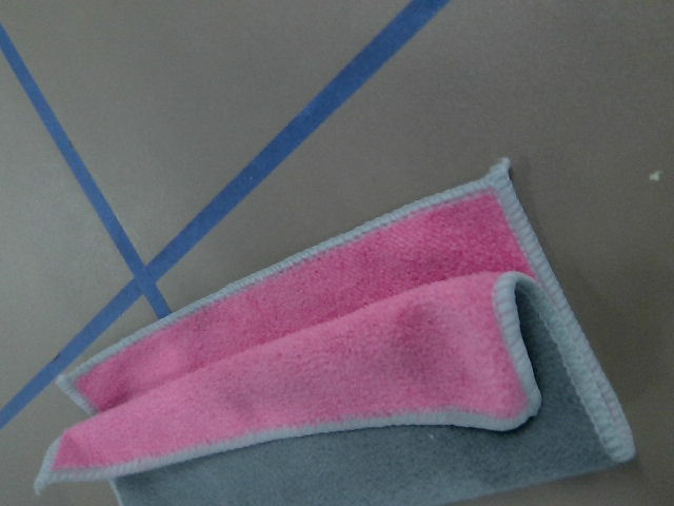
How distant is the point at (540, 163) from the point at (310, 270) in centimetres? Round it. Say it as you would aloud.
ten centimetres

How distant is the point at (554, 175) from the point at (76, 230) in centimetres? Round it. Say it as you would aloud.
twenty-four centimetres

How distant is the point at (634, 332) from the point at (180, 201) in centimetres? Round it. Say it as you would aloud.
twenty centimetres

